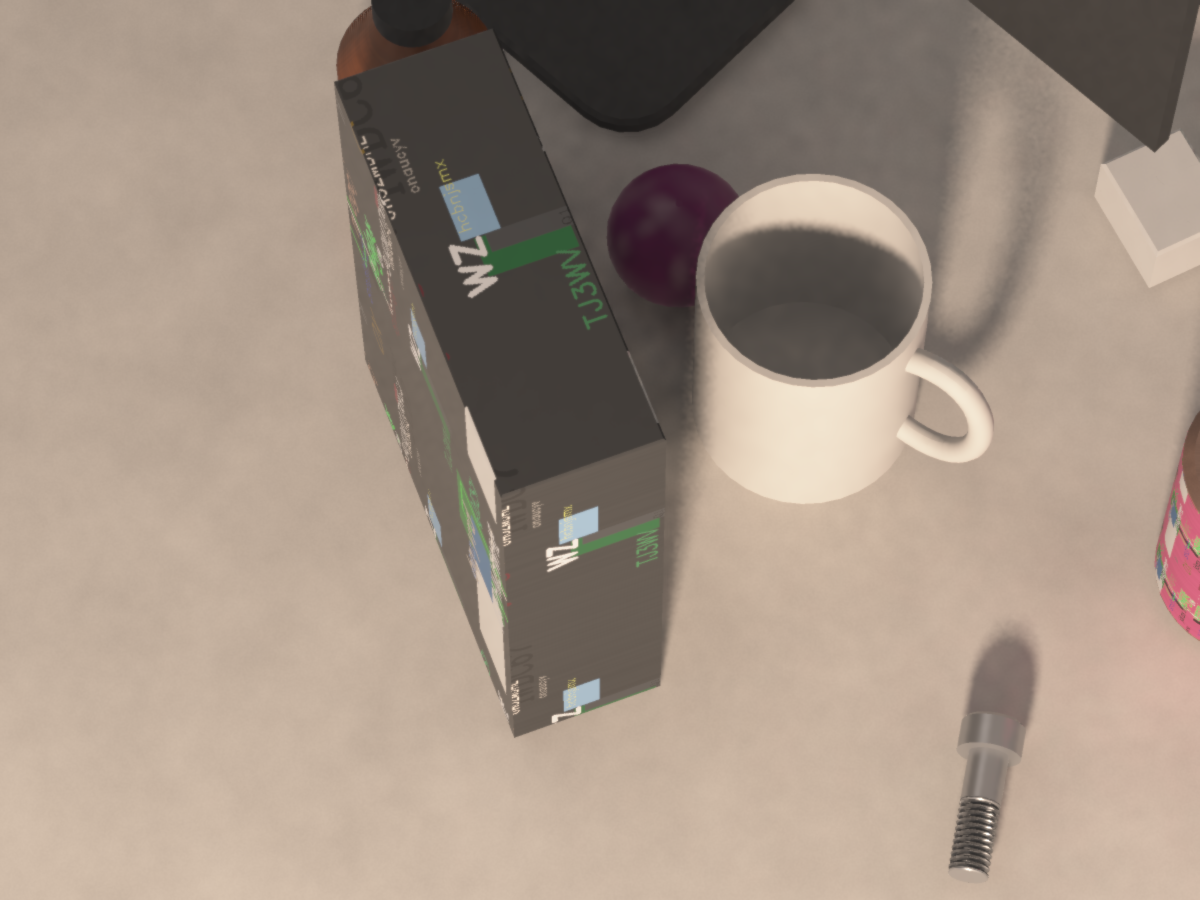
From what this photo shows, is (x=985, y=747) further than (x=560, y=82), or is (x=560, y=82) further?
(x=560, y=82)

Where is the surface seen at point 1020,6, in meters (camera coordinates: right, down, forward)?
(0.155, -0.163, 1.810)

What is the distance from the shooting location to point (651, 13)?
78.51 inches

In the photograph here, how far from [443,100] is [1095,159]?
36.2cm

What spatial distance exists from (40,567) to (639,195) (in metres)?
0.275

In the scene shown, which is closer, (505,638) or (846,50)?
(505,638)

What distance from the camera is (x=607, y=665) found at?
1.847 m

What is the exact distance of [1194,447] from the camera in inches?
71.22

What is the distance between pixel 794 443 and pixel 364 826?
21.9 centimetres

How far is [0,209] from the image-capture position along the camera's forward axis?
197.1cm

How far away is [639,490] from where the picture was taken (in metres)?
1.702

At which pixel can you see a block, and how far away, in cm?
(1155, 206), 193.5 cm

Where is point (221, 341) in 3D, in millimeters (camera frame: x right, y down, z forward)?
(-150, -43, 1948)

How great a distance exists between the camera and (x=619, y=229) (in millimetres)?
1918

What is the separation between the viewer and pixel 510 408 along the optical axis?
5.494 feet

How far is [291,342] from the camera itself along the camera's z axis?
1.947m

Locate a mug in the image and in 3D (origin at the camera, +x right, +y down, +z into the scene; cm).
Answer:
(818, 317), at (8.7, -5.3, 194.7)

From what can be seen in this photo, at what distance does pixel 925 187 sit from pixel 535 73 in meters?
0.165
